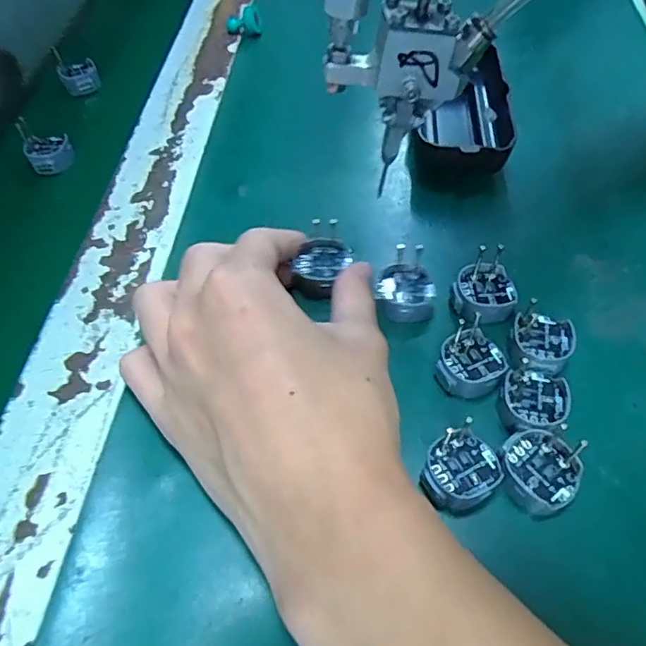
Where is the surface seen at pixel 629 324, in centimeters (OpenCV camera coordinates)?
(13.8, 0.1, 24.2)

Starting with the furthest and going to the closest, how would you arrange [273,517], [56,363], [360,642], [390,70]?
1. [56,363]
2. [390,70]
3. [273,517]
4. [360,642]

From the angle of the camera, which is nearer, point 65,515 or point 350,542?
point 350,542

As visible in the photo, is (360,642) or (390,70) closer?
(360,642)

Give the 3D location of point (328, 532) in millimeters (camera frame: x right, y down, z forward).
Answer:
(1, 58, 150)

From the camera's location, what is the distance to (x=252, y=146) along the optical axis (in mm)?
332

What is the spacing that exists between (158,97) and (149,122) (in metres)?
0.026

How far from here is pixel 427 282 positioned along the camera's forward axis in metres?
0.251

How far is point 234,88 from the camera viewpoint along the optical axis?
1.206 feet

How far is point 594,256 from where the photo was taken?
0.876ft

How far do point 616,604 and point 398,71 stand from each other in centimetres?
19.4

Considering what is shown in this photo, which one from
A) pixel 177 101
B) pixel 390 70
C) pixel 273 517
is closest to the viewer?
pixel 273 517

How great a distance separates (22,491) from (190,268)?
10.7 cm

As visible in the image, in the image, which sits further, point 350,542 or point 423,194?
point 423,194

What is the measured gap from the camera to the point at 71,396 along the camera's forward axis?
0.230 metres

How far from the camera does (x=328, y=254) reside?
10.17 inches

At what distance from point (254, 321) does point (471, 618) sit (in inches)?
4.03

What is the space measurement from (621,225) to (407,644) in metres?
0.238

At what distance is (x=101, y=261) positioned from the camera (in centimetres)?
27.5

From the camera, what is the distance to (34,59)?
1.357m

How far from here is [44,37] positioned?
1.311m

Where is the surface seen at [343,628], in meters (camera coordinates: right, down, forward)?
(0.005, 0.081, 0.143)

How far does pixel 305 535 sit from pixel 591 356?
15.0cm
